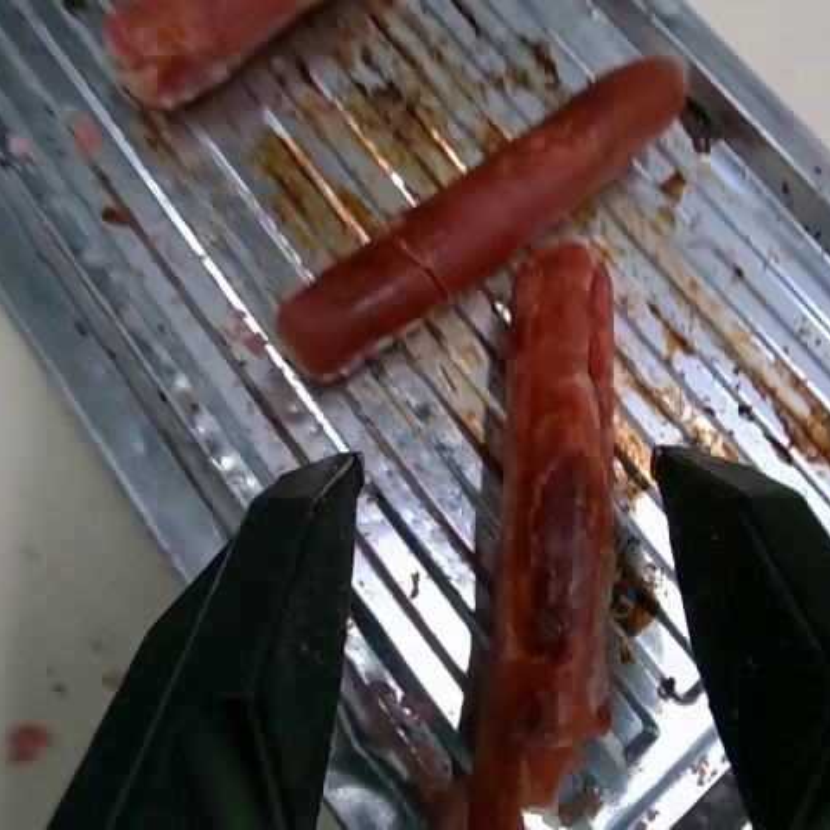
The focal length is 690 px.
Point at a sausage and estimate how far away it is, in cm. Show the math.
Position in the image: (549, 552)
Endpoints: (501, 534), (616, 544)
Size in pixels = √((616 − 501)² + (544 − 534)²) = 115 px
Physical size ≈ 1.7 cm
Distance from the camera = focal length × physical size / size in pixels = 690 × 1.7 / 115 = 10.2 cm
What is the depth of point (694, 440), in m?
0.126
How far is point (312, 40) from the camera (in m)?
0.140
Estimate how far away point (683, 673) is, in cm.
11.1
